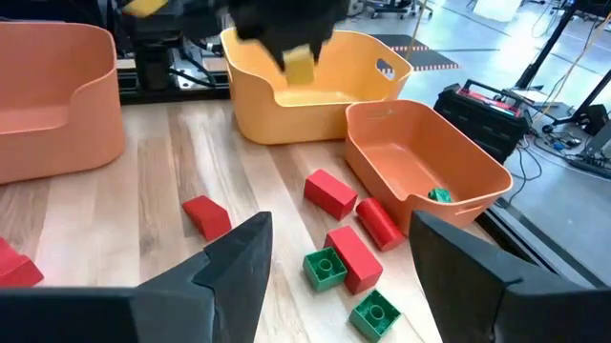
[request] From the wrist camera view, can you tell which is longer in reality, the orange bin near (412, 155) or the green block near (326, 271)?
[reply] the orange bin
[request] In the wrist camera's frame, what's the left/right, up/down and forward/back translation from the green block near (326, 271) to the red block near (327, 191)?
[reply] right 0.6 cm, up 7.2 cm, forward 7.3 cm
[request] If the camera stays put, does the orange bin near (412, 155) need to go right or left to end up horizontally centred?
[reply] left
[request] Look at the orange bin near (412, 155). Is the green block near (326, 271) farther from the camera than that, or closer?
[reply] closer
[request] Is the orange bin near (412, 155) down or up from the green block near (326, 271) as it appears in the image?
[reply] up
